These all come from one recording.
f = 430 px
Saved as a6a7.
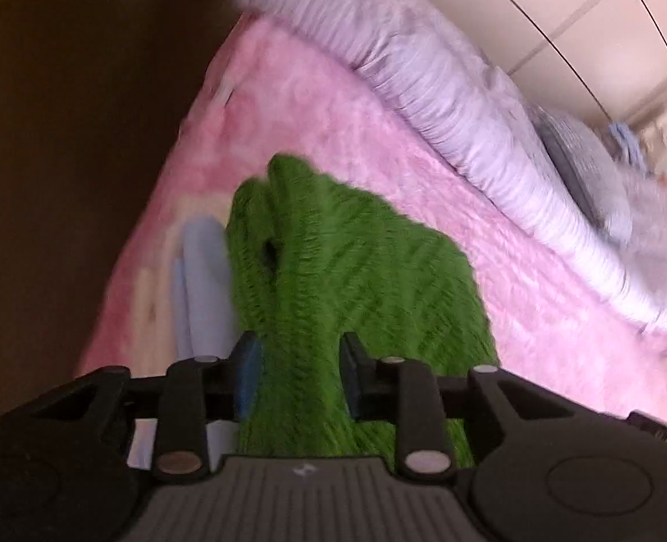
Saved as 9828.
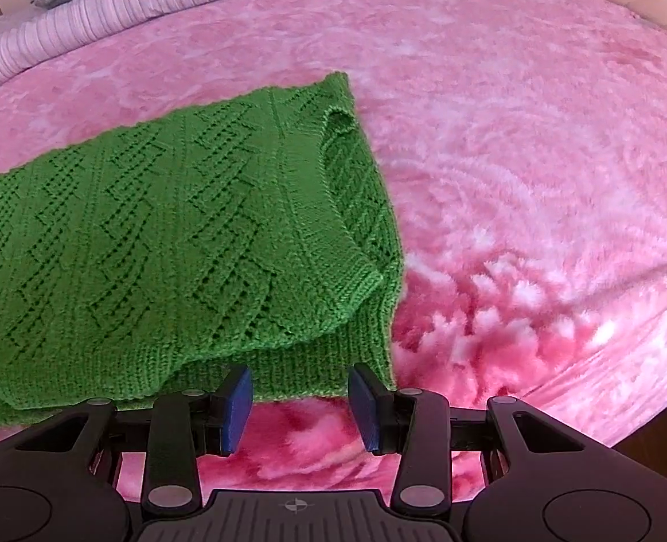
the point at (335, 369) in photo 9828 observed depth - 7.8 in
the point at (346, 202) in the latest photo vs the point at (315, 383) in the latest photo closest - the point at (315, 383) in the latest photo
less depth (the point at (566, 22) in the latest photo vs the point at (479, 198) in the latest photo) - the point at (479, 198) in the latest photo
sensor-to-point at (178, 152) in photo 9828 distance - 11.5 in
